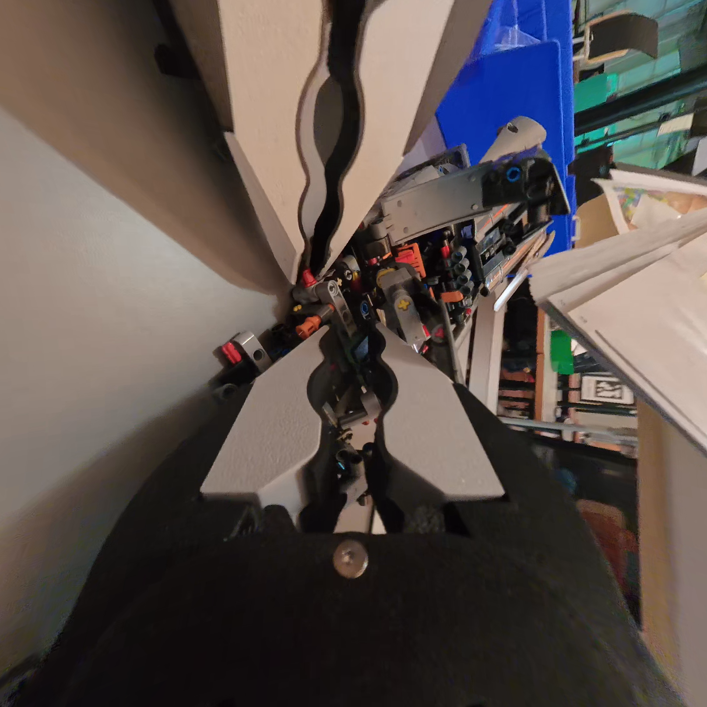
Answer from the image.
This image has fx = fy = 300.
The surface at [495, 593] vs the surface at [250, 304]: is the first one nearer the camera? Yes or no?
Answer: yes
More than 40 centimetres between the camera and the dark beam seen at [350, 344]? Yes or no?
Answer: no
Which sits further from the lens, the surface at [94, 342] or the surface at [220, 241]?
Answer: the surface at [220, 241]
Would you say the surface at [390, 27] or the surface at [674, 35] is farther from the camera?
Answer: the surface at [674, 35]
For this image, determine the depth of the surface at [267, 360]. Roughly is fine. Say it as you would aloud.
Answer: fourteen centimetres
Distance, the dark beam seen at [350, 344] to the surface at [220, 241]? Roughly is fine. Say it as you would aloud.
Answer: seven centimetres
